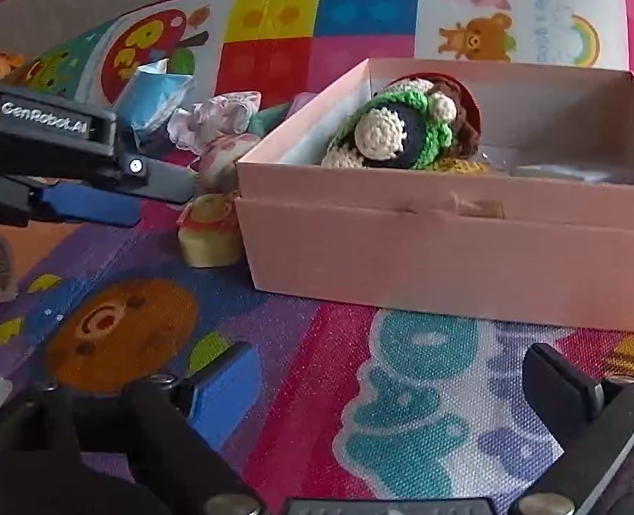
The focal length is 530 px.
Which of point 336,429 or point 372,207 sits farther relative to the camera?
point 372,207

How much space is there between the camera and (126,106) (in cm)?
46.4

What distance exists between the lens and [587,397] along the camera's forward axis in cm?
9.2

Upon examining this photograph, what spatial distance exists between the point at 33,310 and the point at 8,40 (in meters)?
1.573

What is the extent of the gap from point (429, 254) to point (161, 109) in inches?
12.92

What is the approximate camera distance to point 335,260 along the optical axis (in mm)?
235

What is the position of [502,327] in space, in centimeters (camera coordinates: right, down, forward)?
(7.9, 3.1, 21.8)

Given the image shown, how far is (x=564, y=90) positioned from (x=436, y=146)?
0.474 ft

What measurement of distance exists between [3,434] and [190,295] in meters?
0.201

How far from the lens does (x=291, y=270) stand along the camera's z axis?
247 mm

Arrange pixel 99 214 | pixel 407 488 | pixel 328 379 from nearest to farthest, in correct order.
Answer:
pixel 407 488 → pixel 328 379 → pixel 99 214

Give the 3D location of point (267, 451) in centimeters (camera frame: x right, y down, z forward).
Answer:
(-1.9, 7.0, 18.3)

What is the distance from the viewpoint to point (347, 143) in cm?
25.4

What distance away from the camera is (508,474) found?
0.518 ft

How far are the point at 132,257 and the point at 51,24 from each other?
139.8cm

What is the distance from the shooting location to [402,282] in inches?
8.96

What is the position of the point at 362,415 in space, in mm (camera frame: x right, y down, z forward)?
(16, 59, 191)

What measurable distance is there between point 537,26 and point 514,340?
34.0 cm

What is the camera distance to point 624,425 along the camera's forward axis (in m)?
0.072

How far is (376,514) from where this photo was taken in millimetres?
56

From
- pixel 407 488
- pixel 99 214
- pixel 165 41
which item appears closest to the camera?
pixel 407 488

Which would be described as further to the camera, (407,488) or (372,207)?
(372,207)

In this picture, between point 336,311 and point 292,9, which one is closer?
point 336,311
